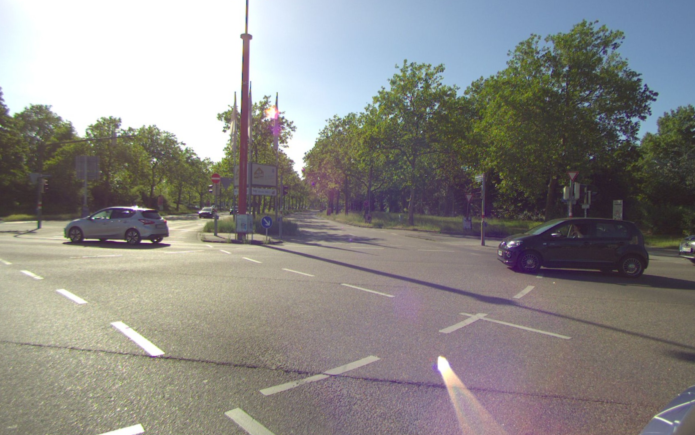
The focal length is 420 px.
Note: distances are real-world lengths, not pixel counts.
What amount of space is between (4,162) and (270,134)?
27.0 m

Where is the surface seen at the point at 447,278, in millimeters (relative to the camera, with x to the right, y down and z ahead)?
(2186, 1282, 9354)

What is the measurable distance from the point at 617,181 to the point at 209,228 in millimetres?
37461

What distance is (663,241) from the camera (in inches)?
965

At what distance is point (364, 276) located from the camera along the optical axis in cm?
932

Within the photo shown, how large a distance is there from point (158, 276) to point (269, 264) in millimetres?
3033

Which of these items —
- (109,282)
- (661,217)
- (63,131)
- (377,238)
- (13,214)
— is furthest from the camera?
(63,131)

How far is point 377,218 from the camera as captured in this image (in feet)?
157

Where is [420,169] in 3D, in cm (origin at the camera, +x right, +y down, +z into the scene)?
(642, -410, 3713)

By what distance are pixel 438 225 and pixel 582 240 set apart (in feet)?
81.8

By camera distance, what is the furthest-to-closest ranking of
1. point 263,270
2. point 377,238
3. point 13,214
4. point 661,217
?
point 13,214 → point 661,217 → point 377,238 → point 263,270

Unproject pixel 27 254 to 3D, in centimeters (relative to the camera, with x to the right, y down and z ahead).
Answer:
(-947, 105, 1207)

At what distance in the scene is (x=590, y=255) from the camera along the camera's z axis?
1089 cm

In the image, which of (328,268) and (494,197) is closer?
(328,268)

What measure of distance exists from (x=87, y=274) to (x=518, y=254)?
10.4 m

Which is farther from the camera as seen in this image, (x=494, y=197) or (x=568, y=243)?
(x=494, y=197)

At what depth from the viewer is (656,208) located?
3042 cm

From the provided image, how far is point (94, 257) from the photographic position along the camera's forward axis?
11607 mm

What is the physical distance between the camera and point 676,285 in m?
9.37

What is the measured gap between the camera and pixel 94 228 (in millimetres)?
17046

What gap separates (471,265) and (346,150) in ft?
130

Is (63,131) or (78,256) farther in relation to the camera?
(63,131)

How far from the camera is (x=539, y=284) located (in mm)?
8698
